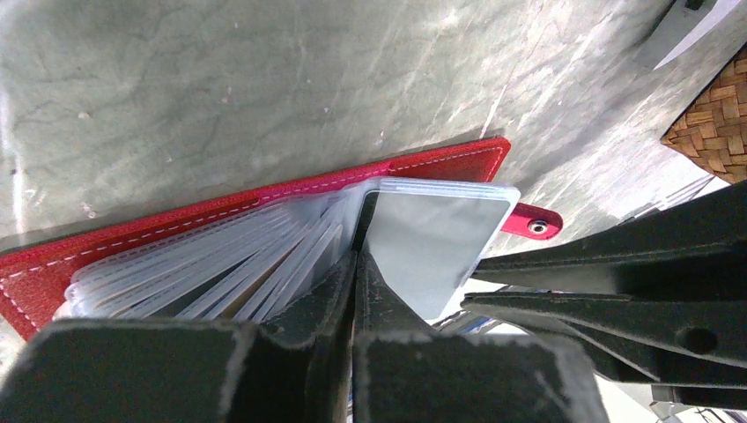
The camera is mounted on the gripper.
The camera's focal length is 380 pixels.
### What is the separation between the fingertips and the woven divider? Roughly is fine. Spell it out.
twenty-seven centimetres

